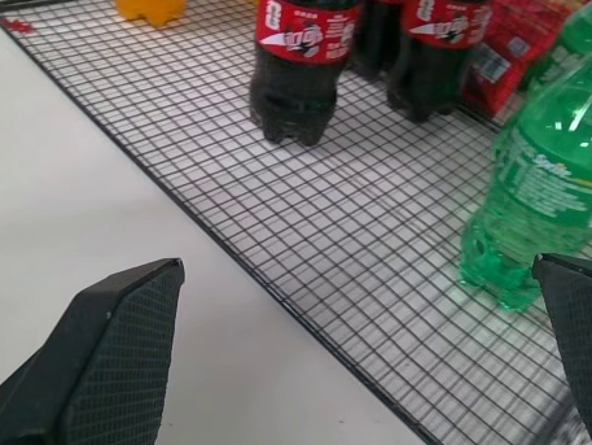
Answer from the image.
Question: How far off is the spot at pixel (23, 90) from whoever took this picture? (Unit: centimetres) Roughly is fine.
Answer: 35 centimetres.

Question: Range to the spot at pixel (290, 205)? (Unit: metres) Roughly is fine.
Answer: 0.31 metres.

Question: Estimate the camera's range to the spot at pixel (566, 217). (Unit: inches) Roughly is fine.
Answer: 9 inches.

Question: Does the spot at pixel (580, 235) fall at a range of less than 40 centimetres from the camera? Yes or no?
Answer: Yes.

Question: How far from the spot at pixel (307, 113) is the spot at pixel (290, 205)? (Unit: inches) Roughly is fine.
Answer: 3 inches.

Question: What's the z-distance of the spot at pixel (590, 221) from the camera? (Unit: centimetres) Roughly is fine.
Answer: 23 centimetres.

